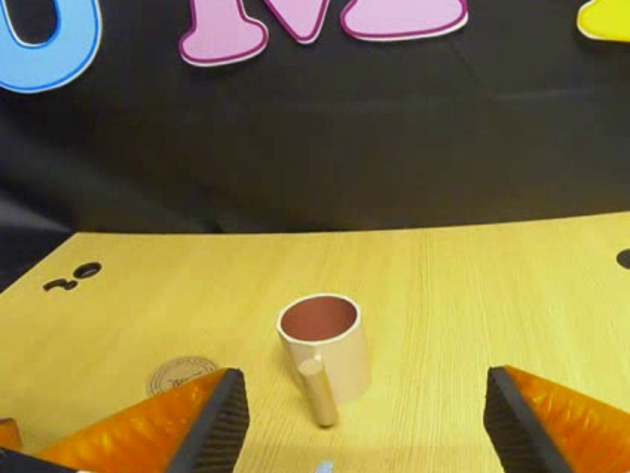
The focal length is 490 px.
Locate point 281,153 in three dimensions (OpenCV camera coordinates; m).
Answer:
(-0.047, -0.129, 0.656)

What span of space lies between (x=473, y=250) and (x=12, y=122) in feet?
2.565

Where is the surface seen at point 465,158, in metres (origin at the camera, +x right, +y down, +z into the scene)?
(0.203, -0.116, 0.612)

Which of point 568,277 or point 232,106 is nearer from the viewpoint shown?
point 568,277

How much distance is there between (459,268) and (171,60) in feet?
1.619

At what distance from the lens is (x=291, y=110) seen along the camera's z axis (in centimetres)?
60.3

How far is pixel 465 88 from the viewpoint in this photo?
21.41 inches

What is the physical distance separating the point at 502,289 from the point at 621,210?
0.906 ft

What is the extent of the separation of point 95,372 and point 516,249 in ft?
1.897

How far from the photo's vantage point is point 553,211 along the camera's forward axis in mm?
647

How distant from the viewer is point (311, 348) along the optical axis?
40.0 centimetres

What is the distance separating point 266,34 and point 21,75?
1.348ft

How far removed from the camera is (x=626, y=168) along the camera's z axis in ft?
1.875

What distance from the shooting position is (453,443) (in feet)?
1.203

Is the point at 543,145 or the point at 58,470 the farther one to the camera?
the point at 543,145

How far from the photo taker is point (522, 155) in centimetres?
59.3

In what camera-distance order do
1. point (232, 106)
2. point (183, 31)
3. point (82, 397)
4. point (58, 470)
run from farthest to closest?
point (232, 106) → point (183, 31) → point (82, 397) → point (58, 470)

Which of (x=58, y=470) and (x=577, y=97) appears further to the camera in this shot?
(x=577, y=97)

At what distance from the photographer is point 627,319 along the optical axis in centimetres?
43.5

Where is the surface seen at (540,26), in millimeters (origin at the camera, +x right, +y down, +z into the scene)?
(269, -277, 471)

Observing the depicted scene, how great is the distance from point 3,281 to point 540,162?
1.043 metres

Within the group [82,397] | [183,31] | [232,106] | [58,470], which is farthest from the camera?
[232,106]

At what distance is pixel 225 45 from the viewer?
1.796 feet
